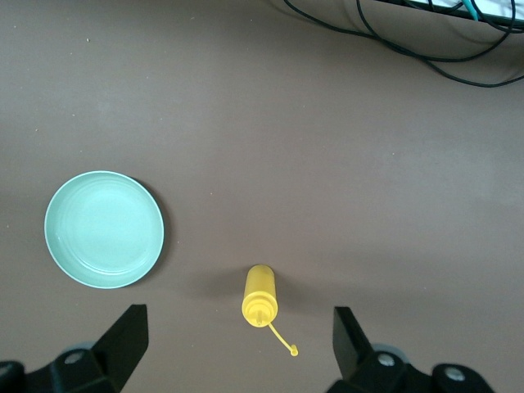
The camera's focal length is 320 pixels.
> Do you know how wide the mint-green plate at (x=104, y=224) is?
About 19.7cm.
